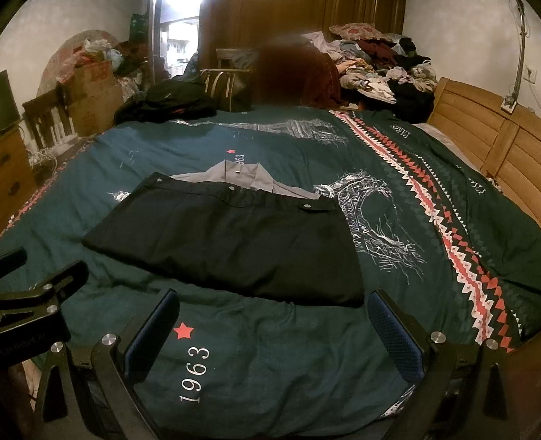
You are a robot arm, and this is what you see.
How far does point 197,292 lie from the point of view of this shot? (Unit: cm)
33.3 centimetres

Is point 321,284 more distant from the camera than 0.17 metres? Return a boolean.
true

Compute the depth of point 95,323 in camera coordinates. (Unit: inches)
10.0 inches

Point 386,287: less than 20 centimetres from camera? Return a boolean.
false

